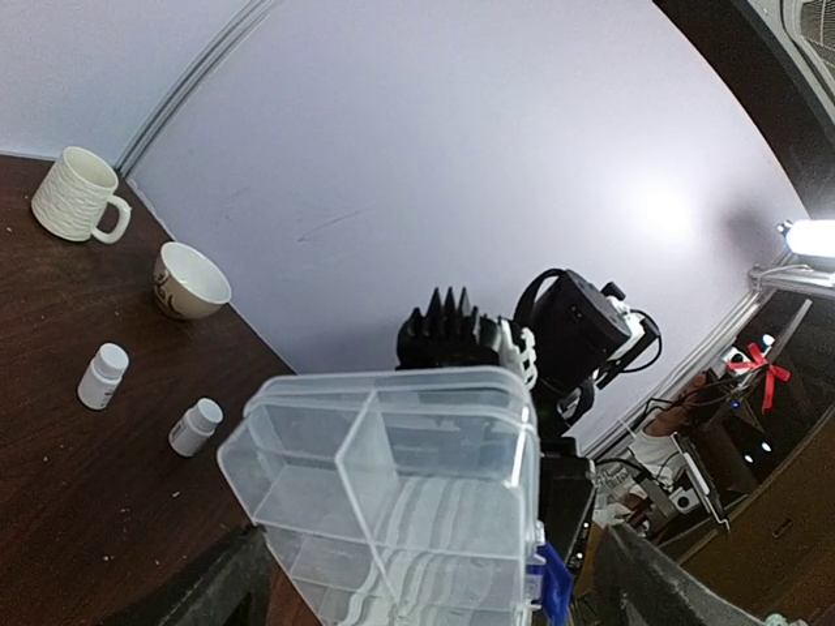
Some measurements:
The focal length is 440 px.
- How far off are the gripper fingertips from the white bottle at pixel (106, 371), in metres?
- approx. 0.346 m
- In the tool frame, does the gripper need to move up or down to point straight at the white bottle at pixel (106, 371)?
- down
